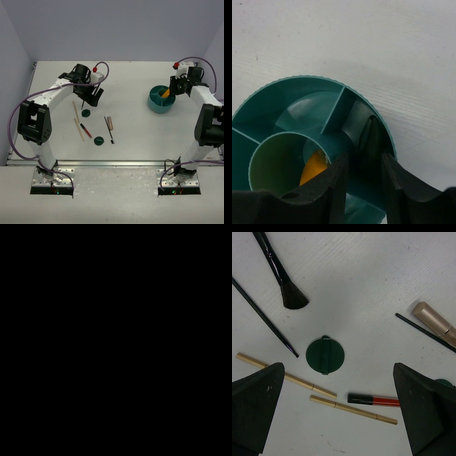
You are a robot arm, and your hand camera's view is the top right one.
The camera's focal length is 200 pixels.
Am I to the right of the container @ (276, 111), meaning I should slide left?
Yes.
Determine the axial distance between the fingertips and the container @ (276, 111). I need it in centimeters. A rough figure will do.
Approximately 8 centimeters.
